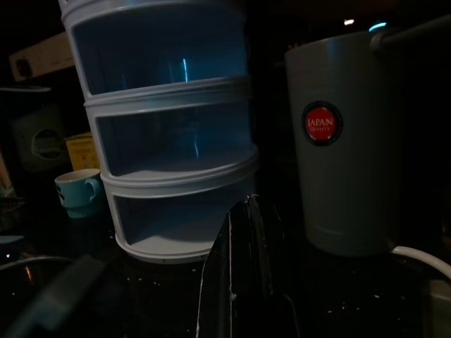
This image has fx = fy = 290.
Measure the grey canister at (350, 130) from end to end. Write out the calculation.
Real size ≈ 23.7 cm
Edges: (340, 36), (365, 255)
Apparent size = √((365 - 340)² + (255 - 36)²) = 220 px
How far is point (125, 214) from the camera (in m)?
0.387
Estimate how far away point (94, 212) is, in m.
0.546
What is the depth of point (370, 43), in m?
0.262
